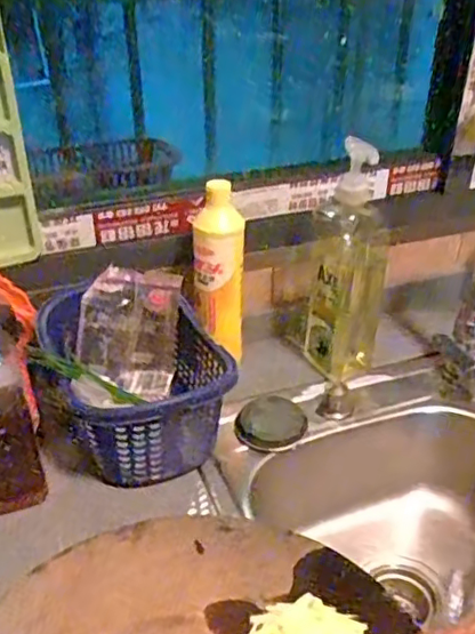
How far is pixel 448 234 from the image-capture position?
952mm

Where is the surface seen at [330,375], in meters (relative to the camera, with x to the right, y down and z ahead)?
(0.121, 0.076, 0.853)

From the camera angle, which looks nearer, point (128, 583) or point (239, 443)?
point (128, 583)

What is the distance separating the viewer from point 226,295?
2.637ft

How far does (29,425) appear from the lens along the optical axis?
2.035 ft

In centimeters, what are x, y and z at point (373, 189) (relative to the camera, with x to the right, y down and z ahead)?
(18.4, -17.1, 90.4)

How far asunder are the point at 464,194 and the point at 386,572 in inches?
20.24

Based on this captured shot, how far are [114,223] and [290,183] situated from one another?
0.231 metres

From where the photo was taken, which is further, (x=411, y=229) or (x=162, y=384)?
(x=411, y=229)

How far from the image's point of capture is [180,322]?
2.604 ft

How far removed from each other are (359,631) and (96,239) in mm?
518

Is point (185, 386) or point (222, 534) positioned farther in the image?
point (185, 386)

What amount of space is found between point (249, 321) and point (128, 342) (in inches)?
7.08

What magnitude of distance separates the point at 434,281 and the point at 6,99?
0.619 metres

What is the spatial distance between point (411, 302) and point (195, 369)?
14.20 inches

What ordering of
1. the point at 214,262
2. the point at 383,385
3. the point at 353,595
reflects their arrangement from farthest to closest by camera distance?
1. the point at 383,385
2. the point at 214,262
3. the point at 353,595

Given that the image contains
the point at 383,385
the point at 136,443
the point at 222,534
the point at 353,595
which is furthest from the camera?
the point at 383,385

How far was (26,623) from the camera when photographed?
0.502 m

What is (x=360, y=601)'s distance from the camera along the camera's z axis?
51.8 cm

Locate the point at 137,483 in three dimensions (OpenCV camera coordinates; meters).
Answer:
(-0.103, 0.173, 0.669)

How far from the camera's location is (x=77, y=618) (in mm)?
506

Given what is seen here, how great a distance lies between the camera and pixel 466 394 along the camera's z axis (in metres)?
0.818

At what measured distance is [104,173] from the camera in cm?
77.5
